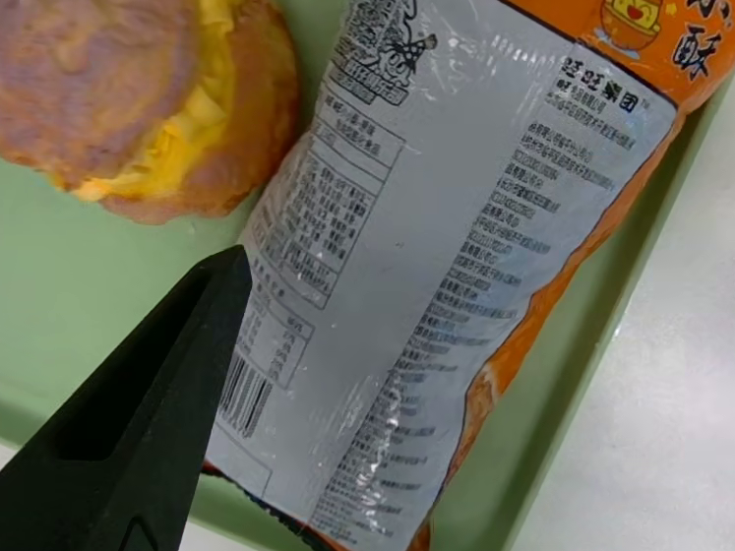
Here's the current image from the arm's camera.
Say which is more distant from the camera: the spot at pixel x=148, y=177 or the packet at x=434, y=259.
the spot at pixel x=148, y=177
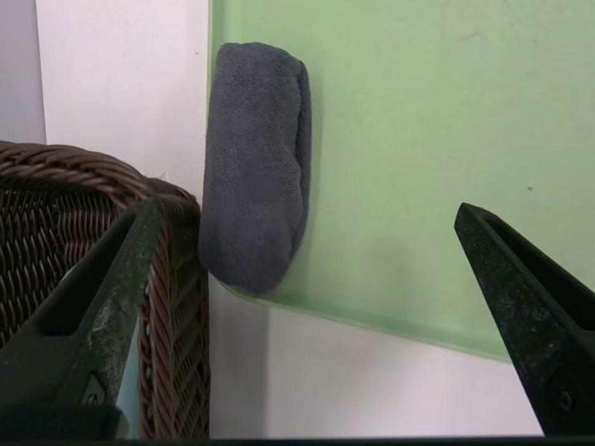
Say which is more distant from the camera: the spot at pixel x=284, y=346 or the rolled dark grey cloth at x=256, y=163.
the spot at pixel x=284, y=346
